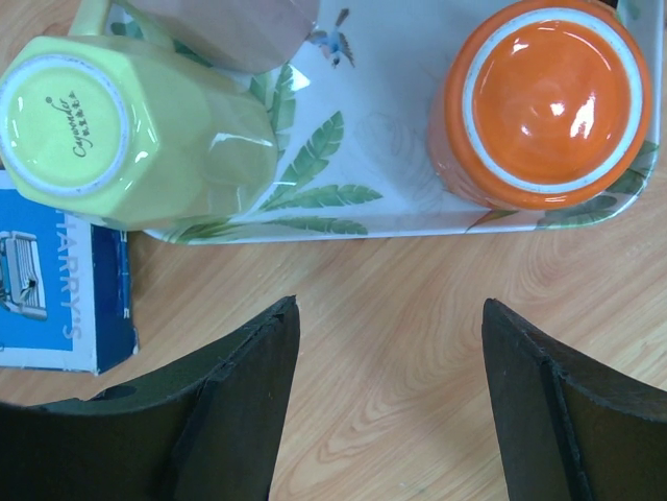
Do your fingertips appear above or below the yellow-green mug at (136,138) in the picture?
below

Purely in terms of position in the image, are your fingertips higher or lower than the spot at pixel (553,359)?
higher

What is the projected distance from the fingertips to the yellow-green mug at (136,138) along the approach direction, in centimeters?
4.8 centimeters

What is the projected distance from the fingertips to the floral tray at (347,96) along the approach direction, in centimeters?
15.1 centimeters

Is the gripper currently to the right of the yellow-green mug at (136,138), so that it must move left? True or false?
true

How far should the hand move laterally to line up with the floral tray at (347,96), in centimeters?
2.5 centimeters left

